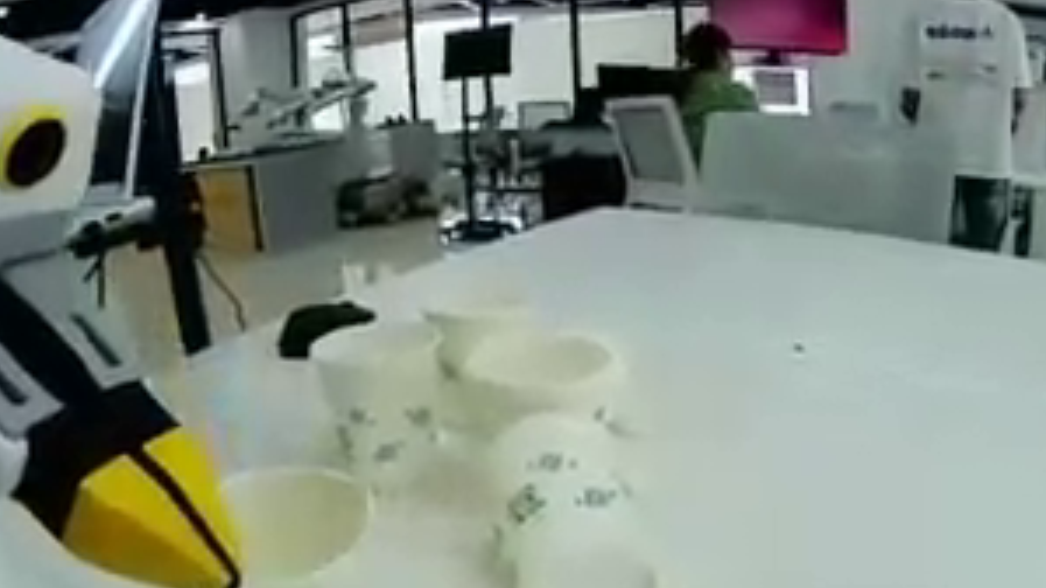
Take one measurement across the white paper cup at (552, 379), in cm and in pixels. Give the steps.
Actual span ≈ 7.8 cm
Endpoints: (467, 382), (627, 378)
Span in pixels = √((627 - 467)² + (382 - 378)²) = 160 px
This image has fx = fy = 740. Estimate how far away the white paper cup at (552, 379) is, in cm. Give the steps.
Distance = focal length × actual span / span in pixels = 740 × 7.8 / 160 = 36.1 cm
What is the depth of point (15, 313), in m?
0.186
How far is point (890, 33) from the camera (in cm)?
388.7
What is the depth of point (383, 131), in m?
4.971
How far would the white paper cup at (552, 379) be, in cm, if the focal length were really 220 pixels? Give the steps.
Distance = focal length × actual span / span in pixels = 220 × 7.8 / 160 = 10.7 cm
